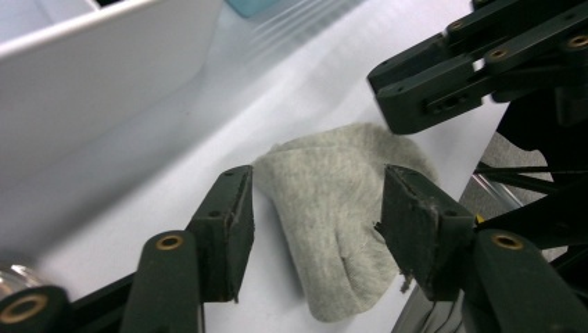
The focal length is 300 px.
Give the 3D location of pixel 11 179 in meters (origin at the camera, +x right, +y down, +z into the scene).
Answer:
(-0.109, 0.005, 0.116)

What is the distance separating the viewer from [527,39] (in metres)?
0.112

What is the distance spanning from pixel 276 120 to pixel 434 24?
198 millimetres

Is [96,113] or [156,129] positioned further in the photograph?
[156,129]

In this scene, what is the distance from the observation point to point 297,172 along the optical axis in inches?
5.57

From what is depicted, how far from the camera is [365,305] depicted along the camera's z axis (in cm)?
14.3

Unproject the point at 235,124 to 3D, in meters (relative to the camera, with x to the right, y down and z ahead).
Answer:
(-0.033, -0.024, 0.170)

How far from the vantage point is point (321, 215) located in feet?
0.466

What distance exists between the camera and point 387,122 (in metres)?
0.141

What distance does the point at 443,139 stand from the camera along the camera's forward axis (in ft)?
0.758

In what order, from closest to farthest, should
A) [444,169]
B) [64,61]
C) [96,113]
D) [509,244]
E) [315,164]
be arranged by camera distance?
[509,244], [64,61], [96,113], [315,164], [444,169]

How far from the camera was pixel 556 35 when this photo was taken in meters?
0.106

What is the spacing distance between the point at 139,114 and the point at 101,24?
0.255 ft

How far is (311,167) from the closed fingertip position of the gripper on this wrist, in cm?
3.2

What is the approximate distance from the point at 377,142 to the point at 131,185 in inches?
5.21

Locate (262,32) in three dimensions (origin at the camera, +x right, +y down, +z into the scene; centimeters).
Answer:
(-2.1, -8.9, 19.9)

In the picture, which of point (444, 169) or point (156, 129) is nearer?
point (156, 129)

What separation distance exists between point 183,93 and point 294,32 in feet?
0.303

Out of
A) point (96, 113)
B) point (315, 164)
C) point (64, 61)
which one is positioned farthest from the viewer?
point (315, 164)

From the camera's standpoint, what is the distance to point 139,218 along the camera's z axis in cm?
13.8

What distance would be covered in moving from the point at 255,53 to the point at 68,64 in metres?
0.122

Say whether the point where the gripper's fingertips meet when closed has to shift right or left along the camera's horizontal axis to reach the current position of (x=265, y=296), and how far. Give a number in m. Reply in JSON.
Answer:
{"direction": "left", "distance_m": 0.024}

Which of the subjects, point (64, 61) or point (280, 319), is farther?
point (280, 319)

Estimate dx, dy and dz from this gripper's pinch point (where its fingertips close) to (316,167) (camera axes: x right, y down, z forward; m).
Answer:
(0.001, -0.007, 0.032)

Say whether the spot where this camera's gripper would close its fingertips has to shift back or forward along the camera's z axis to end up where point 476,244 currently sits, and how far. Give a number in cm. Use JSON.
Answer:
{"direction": "back", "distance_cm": 5.1}

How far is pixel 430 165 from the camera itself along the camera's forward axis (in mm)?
194

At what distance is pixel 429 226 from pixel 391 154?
0.119 meters
